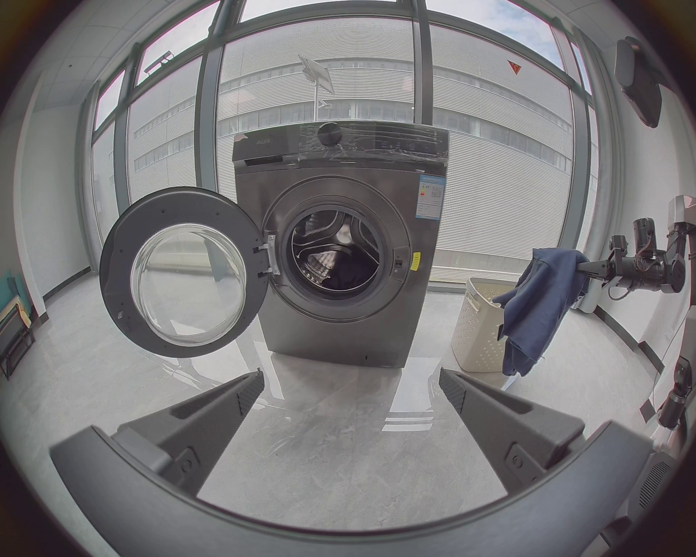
please estimate depth for the basket seen at 479,323 About 60.8 centimetres.
Compare the depth of the spot at 225,190 and the spot at 199,334; which is closer to the camera? The spot at 199,334.
how much further is the spot at 387,232 than the spot at 324,162 from the cam About 7.3 centimetres.
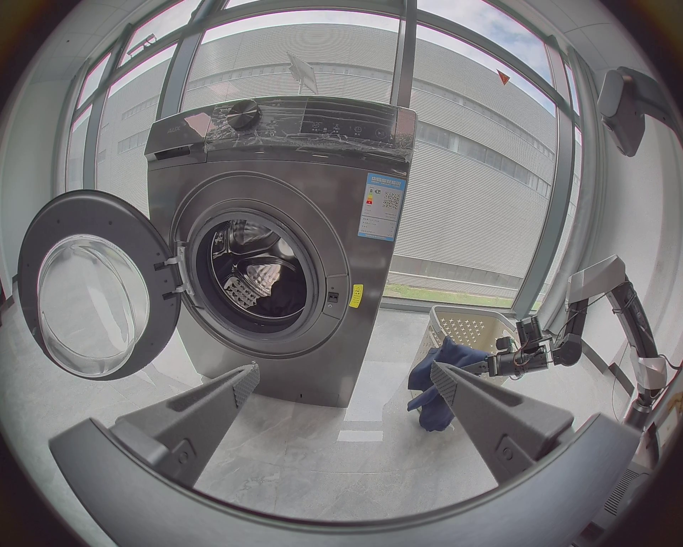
please estimate depth for the spot at 286,340 About 43.7 centimetres.
Compare the depth of the spot at 388,196 and the spot at 430,240; which is closer to the camera? The spot at 388,196.
how much further is the spot at 378,372 than the spot at 414,385 from the cam About 19.9 centimetres.
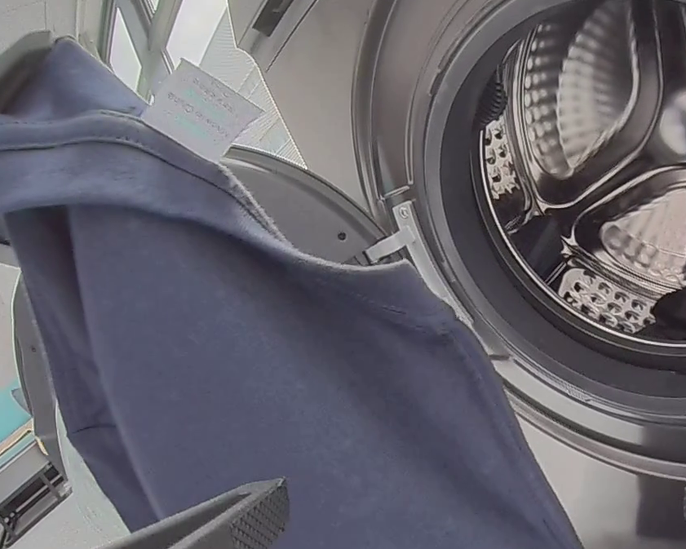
please estimate depth for the spot at 309,160 About 44.6 centimetres.
Compare the depth of the spot at 186,19 and the spot at 595,189; which is closer to the camera? The spot at 595,189.
how much further is the spot at 554,197 than the spot at 666,219 from the cam About 13.2 centimetres.
